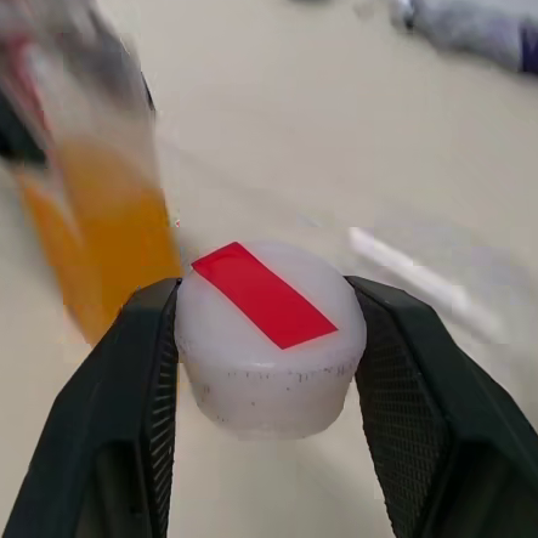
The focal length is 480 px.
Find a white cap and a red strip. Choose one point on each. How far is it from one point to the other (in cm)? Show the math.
White cap: at (270, 333), depth ~ 8.0 cm
Red strip: at (261, 295), depth ~ 8.7 cm
Offset across the image ~ 0.6 cm
Depth offset = 8.7 - 8.0 = 0.7 cm
Distance = sqrt(offset across the image**2 + depth offset**2) = sqrt(0.6**2 + 0.7**2) = 0.9 cm
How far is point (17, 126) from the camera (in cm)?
15.9
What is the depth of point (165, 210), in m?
0.21
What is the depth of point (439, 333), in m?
0.07
